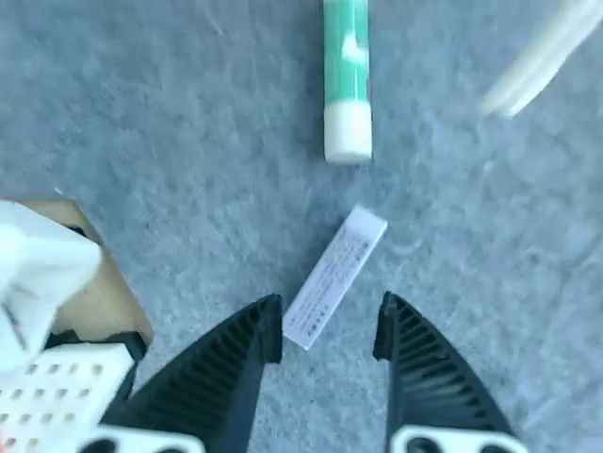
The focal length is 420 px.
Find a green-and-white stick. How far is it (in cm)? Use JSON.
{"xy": [348, 56], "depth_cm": 17.8}
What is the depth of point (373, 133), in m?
0.190
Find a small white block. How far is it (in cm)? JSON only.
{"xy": [334, 277], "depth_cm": 16.9}
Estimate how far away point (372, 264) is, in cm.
18.3
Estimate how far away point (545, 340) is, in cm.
17.6
